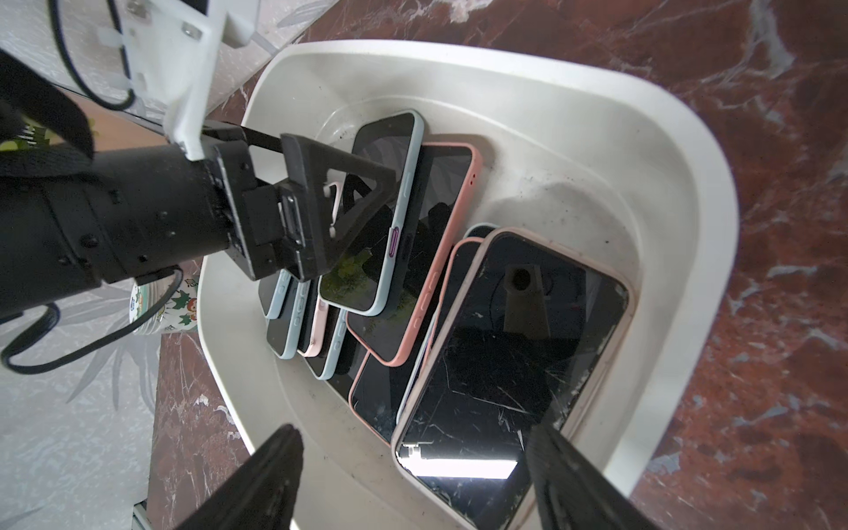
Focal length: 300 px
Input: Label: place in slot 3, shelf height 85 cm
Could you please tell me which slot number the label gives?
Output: The label gives slot 3.
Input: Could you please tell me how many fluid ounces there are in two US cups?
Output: There are 16 US fluid ounces in two US cups.
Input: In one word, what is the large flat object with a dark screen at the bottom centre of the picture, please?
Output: Phone
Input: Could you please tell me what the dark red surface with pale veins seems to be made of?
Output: Marble or marble-look stone
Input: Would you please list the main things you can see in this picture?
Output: Phones, a white bin, a robot gripper, cables, a veined red surface
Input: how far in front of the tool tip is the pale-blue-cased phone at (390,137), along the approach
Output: 192 mm.
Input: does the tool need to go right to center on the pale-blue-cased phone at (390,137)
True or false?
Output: False.
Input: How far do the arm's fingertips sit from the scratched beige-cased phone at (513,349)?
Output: 88 mm.
